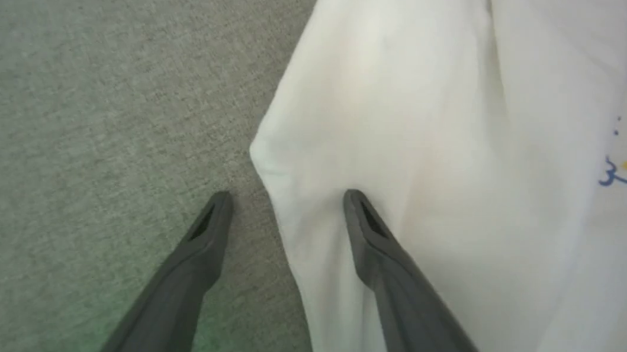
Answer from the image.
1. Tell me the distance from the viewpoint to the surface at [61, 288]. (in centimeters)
Depth: 8.8 cm.
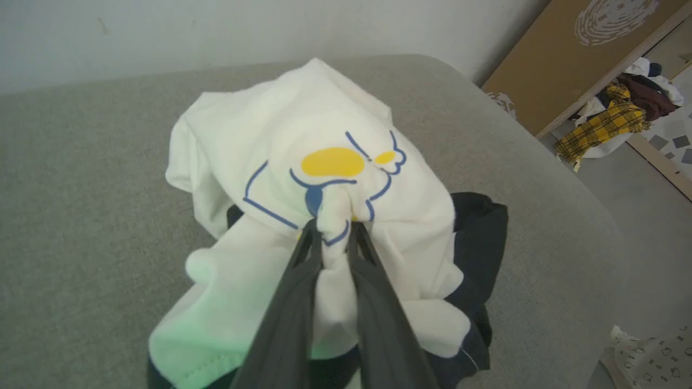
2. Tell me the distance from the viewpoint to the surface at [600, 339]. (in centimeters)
Depth: 25.5 cm.
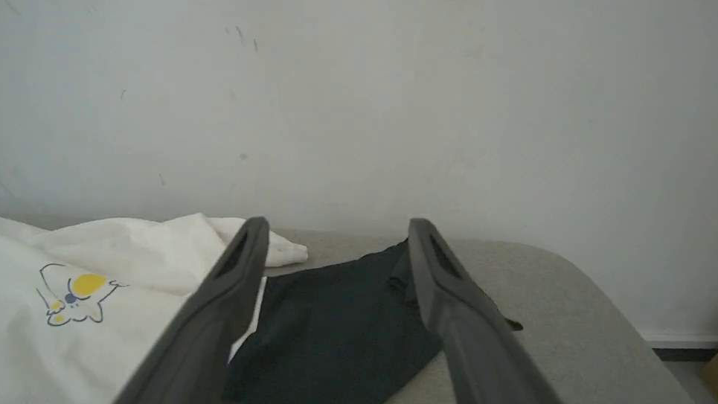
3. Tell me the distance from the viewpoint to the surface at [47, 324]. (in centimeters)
Depth: 27.3 cm.
